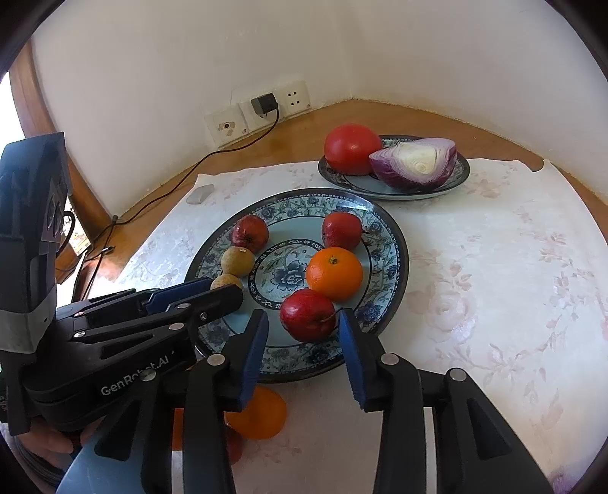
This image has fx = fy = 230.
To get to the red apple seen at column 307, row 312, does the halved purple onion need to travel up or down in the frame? down
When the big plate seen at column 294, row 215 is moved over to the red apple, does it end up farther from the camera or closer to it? closer
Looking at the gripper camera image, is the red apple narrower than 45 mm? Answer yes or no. Yes
